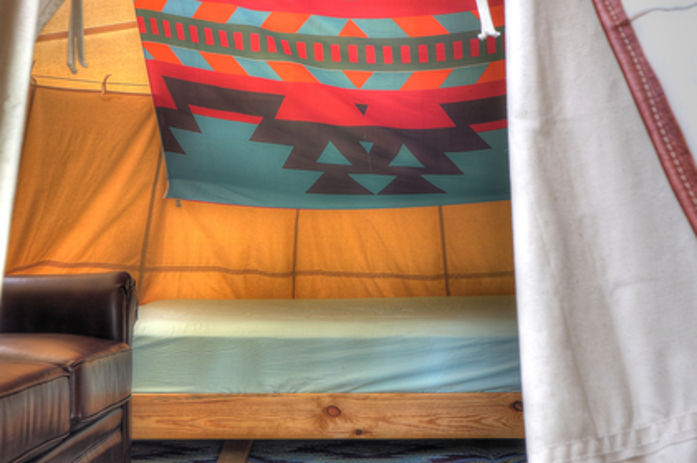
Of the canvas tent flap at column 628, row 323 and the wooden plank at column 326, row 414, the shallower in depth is the canvas tent flap.
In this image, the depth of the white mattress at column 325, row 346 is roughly 324 cm.
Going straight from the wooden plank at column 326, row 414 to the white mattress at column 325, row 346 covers 24 cm.
